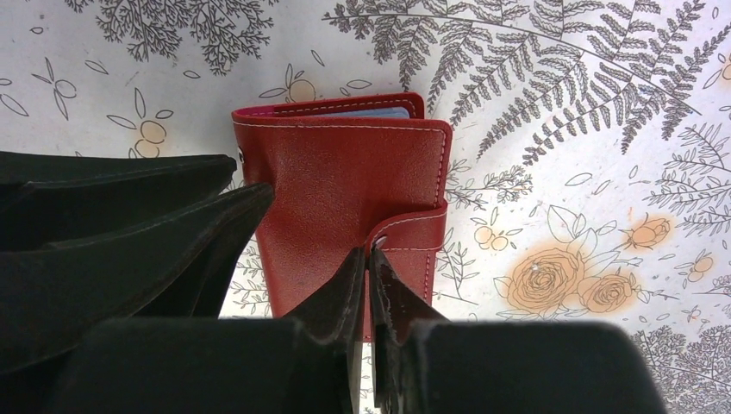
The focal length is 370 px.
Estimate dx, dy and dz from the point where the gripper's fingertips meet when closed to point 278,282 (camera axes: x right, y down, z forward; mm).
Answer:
(-39, 13, 15)

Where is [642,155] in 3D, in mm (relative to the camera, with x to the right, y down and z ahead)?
(124, -25, 167)

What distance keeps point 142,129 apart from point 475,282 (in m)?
0.166

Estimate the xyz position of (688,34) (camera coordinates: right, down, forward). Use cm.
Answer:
(12.6, -6.9, 14.5)

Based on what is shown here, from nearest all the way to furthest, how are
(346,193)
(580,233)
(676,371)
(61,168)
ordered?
1. (61,168)
2. (346,193)
3. (580,233)
4. (676,371)

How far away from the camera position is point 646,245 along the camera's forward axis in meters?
0.191

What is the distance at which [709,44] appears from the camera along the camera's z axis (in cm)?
14.8

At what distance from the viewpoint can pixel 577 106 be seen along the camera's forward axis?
155mm

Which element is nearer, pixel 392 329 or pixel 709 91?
pixel 392 329

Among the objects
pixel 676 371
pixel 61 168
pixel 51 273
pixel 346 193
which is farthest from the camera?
pixel 676 371

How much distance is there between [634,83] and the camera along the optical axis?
15.2 cm

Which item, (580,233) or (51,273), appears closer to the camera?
(51,273)

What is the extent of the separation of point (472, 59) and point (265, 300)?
0.145 meters

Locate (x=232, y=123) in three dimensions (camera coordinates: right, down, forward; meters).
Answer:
(-0.054, -0.034, 0.146)

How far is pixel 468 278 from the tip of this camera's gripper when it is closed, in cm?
6.8

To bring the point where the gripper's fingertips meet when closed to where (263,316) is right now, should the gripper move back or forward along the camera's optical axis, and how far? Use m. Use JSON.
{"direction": "forward", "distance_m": 0.041}

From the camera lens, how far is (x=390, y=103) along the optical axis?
0.143 m

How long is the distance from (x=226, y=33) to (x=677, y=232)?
22.9 cm

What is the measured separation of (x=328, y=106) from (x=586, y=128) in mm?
110

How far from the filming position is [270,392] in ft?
0.099

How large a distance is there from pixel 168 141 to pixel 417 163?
99mm

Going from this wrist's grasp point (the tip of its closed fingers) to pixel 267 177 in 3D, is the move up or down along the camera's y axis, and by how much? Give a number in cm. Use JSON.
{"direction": "up", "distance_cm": 3.1}

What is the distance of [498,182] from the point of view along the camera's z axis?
168 mm

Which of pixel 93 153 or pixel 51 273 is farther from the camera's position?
pixel 93 153

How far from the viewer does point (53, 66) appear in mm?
132

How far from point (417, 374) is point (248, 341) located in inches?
0.59

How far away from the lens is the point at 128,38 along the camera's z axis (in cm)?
13.0
